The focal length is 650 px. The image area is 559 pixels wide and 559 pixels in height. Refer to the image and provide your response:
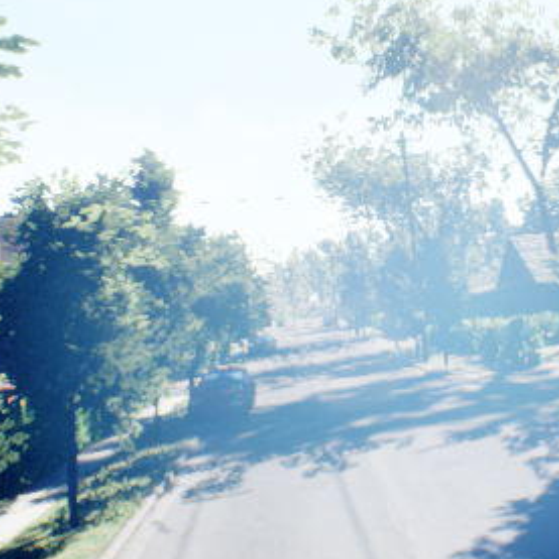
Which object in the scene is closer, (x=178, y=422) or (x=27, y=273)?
(x=27, y=273)

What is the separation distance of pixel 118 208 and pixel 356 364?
26.8m

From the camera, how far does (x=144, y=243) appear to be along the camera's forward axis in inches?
800

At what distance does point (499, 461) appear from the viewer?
516 inches

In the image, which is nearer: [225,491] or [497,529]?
[497,529]

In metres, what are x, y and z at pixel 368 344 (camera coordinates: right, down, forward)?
(7.63, 5.11, 53.73)

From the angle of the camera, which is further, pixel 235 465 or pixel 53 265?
pixel 235 465

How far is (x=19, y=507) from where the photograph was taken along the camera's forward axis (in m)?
15.4

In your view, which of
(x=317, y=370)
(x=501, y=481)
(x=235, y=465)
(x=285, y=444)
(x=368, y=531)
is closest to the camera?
(x=368, y=531)

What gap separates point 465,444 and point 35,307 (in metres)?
9.30

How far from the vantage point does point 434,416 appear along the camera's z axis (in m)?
18.7

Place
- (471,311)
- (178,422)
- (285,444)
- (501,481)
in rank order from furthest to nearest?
1. (471,311)
2. (178,422)
3. (285,444)
4. (501,481)

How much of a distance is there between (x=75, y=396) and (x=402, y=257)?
27681 mm

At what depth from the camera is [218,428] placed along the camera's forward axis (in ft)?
73.3

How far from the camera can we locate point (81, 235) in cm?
1292

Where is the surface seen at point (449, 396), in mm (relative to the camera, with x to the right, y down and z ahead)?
(5853, 3919, 21855)

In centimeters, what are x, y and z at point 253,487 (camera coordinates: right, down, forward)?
(-35, 415, 1431)

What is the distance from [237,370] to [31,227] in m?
12.4

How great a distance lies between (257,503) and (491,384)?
12666mm

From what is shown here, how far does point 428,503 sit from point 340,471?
133 inches

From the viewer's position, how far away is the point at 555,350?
3145cm

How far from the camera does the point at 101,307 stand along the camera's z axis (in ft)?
40.4

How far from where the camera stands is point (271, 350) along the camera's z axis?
178 ft
